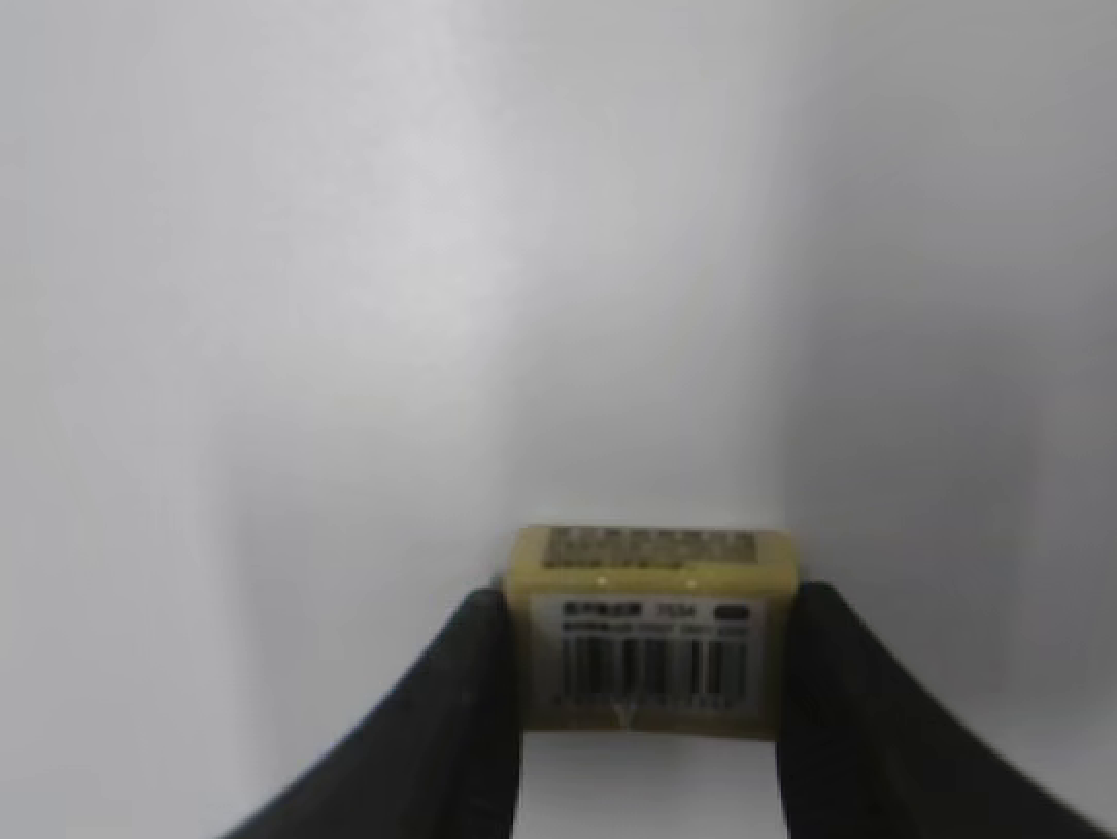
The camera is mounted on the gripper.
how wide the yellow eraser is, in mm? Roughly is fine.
About 29 millimetres

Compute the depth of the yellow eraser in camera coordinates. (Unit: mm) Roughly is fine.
About 107 millimetres

